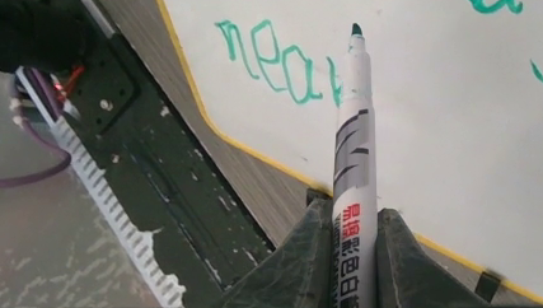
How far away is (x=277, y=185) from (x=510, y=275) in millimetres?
211

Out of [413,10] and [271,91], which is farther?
[271,91]

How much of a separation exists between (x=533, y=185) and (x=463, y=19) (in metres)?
0.098

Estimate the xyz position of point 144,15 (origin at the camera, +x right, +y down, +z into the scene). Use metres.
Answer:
(-0.119, -0.133, 0.558)

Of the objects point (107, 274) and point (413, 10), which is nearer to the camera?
point (413, 10)

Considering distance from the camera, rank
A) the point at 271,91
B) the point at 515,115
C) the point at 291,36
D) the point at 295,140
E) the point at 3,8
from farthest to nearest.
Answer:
the point at 3,8 > the point at 295,140 > the point at 271,91 > the point at 291,36 > the point at 515,115

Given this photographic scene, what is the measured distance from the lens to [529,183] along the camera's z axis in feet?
0.876

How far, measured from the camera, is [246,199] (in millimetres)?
494

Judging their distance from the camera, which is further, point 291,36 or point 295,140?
point 295,140

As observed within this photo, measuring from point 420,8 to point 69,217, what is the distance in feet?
1.546

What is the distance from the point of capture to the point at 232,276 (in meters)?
0.500

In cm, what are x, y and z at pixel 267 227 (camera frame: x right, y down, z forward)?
(-0.1, 6.3, 48.2)

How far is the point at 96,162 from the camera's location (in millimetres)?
585

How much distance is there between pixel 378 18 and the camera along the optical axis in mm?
264

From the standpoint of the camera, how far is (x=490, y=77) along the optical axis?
239 mm

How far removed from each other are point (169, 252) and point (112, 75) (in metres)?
0.180

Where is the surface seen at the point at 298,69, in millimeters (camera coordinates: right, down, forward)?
(18, -52, 339)

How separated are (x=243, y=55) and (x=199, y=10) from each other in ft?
0.131

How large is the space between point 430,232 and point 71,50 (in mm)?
392

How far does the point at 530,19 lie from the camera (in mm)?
205

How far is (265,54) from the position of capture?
353mm

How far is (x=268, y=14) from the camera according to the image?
32.1cm

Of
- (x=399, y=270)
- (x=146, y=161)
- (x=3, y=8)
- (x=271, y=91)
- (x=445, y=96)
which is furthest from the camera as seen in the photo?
(x=146, y=161)
